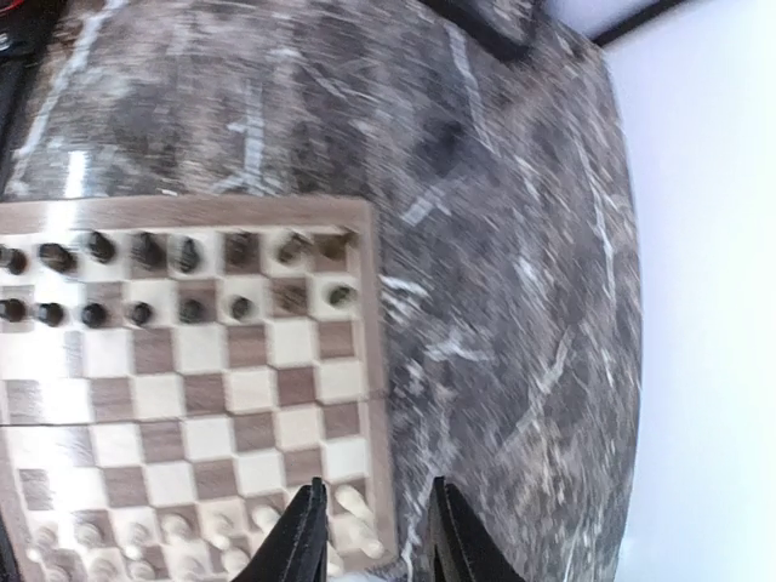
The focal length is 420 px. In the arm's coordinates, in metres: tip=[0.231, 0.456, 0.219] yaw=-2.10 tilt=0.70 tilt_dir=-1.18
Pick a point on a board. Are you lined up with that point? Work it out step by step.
Board: at (163, 433)
Spot straight below the gripper: (252, 397)
Offset right in the image ≈ -0.060 m
Offset up in the image ≈ -0.022 m
Image right, in the arm's axes = (cos(yaw), sin(yaw)) = (cos(-2.10), sin(-2.10)) = (-0.505, -0.863)
Image up, in the arm's axes = (-sin(yaw), cos(yaw)) = (0.863, -0.505)
Move = offset right * image right + offset up * image up = -0.060 * (-0.505, -0.863) + (-0.022) * (0.863, -0.505) = (0.011, 0.063) m
Target = tip + move = (0.231, 0.456) + (0.011, 0.063) = (0.242, 0.519) m
Distance to move = sqrt(0.011^2 + 0.063^2) = 0.064 m
Lined up (within 0.02 m)? 0.064 >= 0.02, so no
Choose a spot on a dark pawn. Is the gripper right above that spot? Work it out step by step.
Dark pawn: at (52, 254)
Spot straight below the gripper: (252, 397)
Offset right in the image ≈ -0.135 m
Offset up in the image ≈ 0.088 m
Image right, in the arm's axes = (cos(yaw), sin(yaw)) = (cos(-2.10), sin(-2.10)) = (-0.505, -0.863)
Image up, in the arm's axes = (-sin(yaw), cos(yaw)) = (0.863, -0.505)
Move = offset right * image right + offset up * image up = -0.135 * (-0.505, -0.863) + 0.088 * (0.863, -0.505) = (0.144, 0.072) m
Target = tip + move = (0.231, 0.456) + (0.144, 0.072) = (0.375, 0.528) m
Distance to move = sqrt(0.144^2 + 0.072^2) = 0.161 m
Lined up (within 0.02 m)? 0.161 >= 0.02, so no
